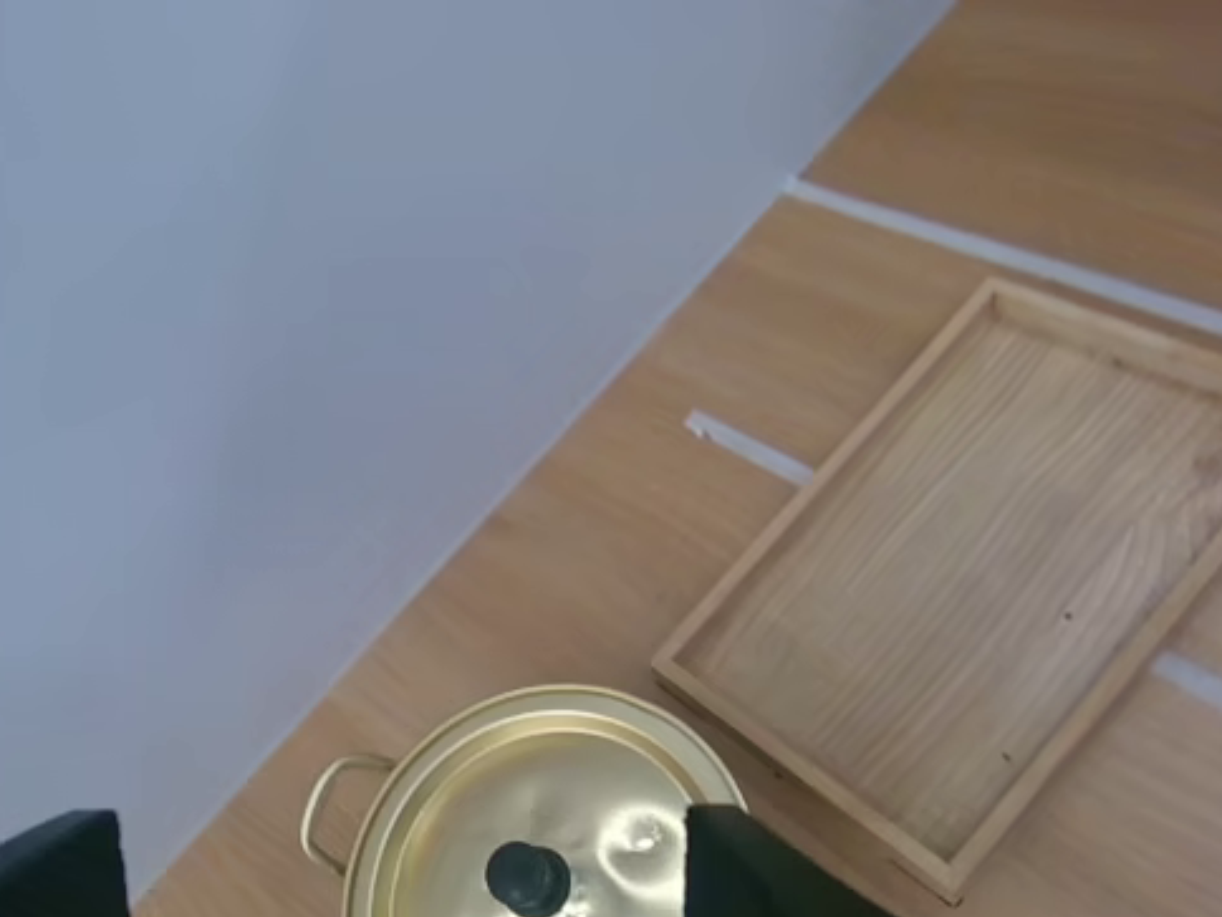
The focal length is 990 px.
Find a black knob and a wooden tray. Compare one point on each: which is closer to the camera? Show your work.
Black knob: at (526, 877), depth ≈ 35.2 cm
Wooden tray: at (985, 562), depth ≈ 43.6 cm
Comparison: 35.2 < 43.6
Answer: black knob
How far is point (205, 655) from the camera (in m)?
0.472
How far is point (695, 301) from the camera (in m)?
0.577
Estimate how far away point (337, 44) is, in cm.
36.0
